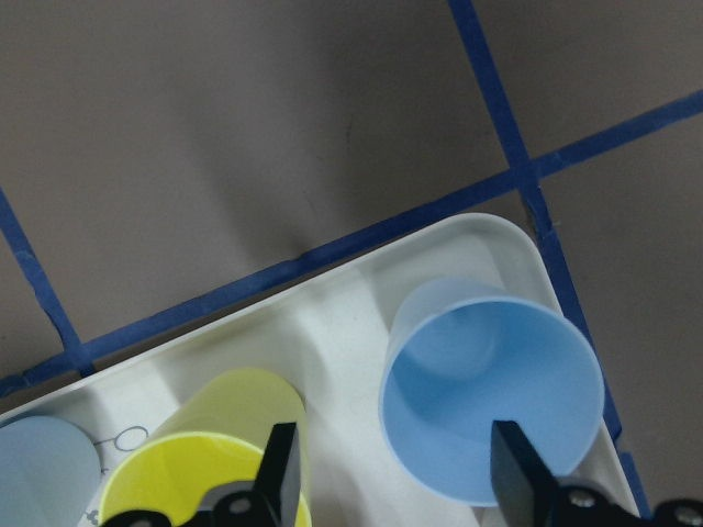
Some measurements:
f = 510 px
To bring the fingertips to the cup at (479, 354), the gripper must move 5.0 cm right, 0.2 cm up and 9.7 cm forward.
